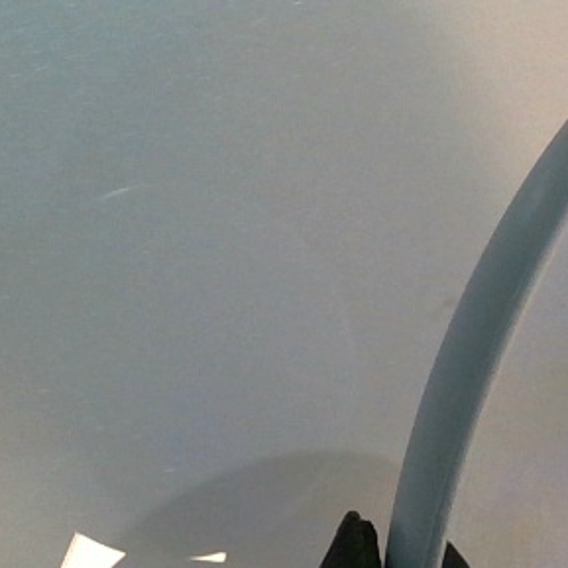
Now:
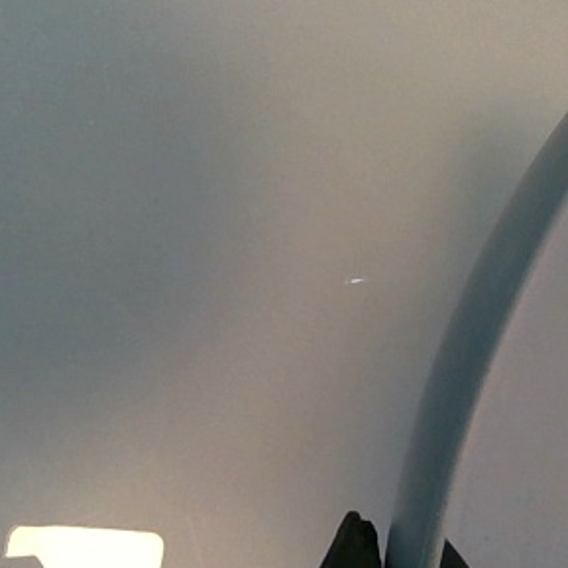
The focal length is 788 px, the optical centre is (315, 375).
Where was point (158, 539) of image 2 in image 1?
out of view
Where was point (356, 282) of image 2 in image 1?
out of view
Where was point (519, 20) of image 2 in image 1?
out of view
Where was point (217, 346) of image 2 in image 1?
out of view
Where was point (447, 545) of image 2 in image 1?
on the gripper
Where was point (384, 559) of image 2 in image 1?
on the gripper
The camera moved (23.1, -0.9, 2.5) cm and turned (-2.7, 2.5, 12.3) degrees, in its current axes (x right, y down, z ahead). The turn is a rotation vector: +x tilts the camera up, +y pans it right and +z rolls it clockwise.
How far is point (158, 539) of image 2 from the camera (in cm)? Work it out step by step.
Same point in image 1: out of view, so can't triangulate
Depth ≈ 34.5 cm
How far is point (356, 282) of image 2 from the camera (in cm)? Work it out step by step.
Same point in image 1: out of view, so can't triangulate
Depth ≈ 40.6 cm
